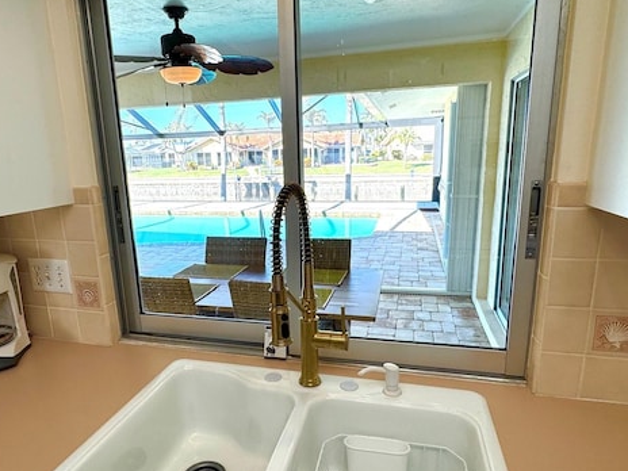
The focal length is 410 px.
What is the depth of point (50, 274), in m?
1.303
